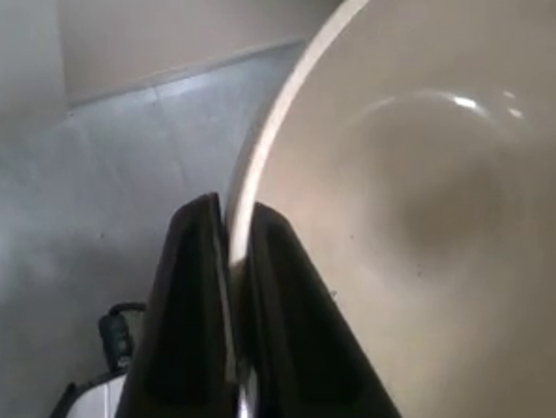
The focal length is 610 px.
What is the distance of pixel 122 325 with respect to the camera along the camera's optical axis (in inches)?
19.74

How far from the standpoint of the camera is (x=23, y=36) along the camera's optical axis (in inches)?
15.75

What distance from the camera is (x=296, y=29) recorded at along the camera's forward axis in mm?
632

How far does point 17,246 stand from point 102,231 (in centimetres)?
9.7

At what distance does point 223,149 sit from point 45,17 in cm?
38.3

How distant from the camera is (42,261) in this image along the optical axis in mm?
661

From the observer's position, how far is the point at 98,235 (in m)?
0.688

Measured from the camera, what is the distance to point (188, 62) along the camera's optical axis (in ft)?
1.949

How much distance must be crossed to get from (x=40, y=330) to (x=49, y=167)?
0.187 metres

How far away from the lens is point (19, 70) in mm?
447

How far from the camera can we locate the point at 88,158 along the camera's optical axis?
692 mm

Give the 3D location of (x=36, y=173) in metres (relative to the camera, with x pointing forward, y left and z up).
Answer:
(0.667, 0.276, 0.042)

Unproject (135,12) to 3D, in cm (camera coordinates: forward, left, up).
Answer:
(58.0, 13.7, 18.8)

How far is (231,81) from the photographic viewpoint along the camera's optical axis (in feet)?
2.524

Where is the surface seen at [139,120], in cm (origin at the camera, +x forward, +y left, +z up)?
(72.2, 16.8, 10.6)

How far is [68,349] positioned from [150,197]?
20.2cm

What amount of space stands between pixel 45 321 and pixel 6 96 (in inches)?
11.10
